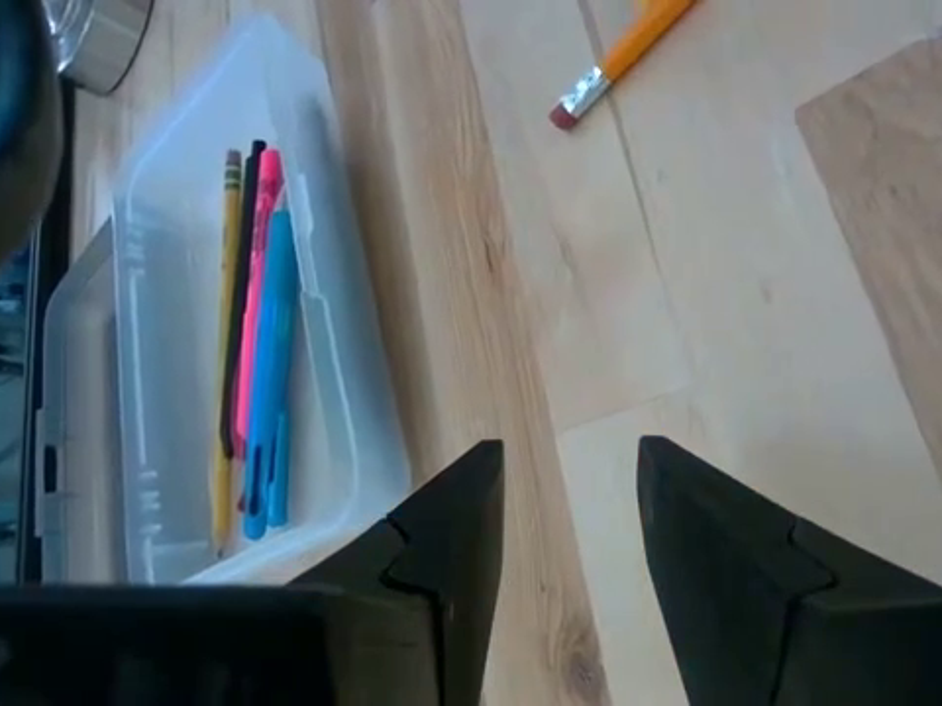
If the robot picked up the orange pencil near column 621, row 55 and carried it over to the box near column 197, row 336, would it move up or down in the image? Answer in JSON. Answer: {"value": "down"}
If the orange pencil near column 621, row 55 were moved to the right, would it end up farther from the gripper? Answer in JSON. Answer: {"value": true}
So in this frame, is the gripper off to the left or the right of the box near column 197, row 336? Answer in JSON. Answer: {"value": "right"}
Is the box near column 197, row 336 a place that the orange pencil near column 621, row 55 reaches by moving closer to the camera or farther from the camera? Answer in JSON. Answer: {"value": "farther"}
